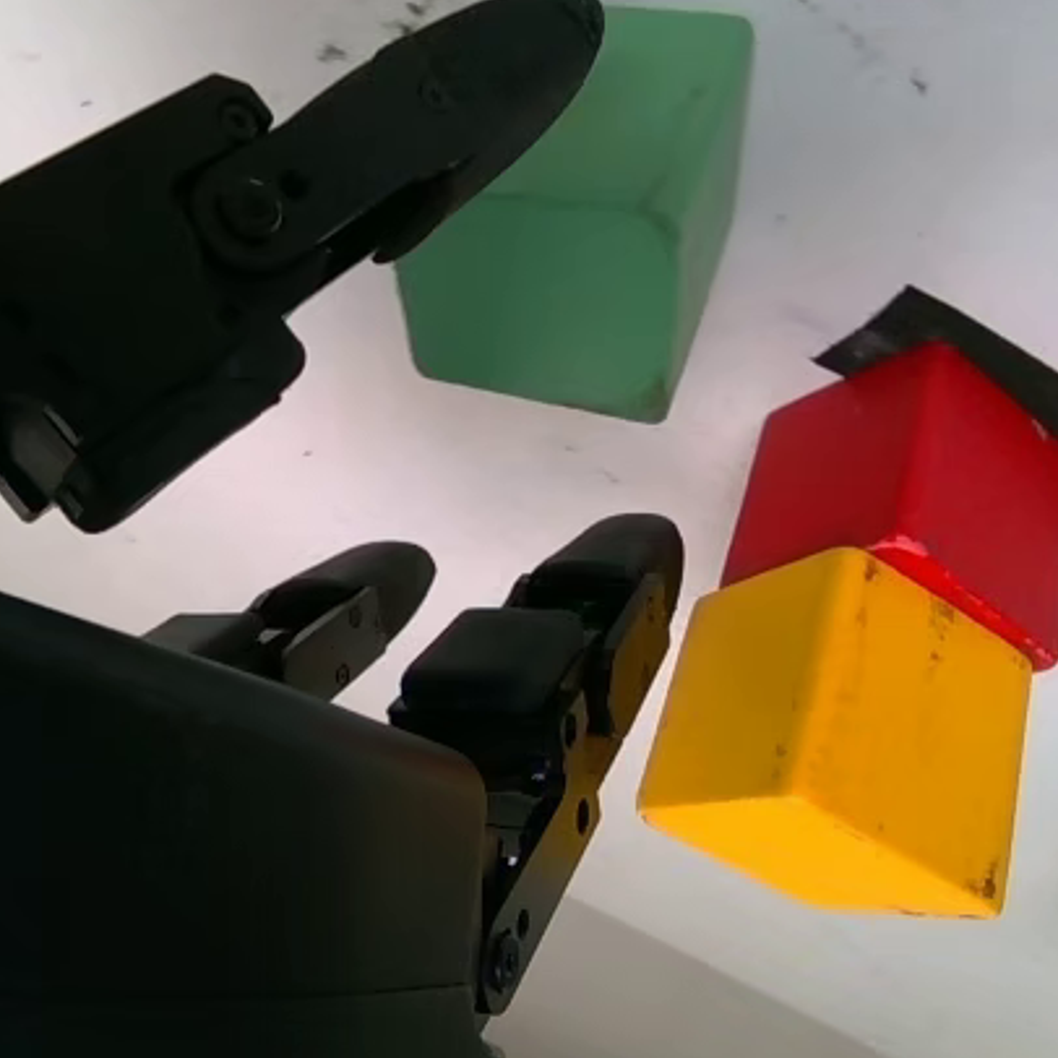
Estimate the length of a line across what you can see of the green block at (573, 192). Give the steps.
Actual size ≈ 6.6 cm
Opposite edges: (530, 400), (613, 7)
Size in the image = √((613 − 530)² + (400 − 7)²) = 402 px
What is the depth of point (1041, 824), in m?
0.359
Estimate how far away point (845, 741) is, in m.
0.168
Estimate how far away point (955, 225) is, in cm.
18.1
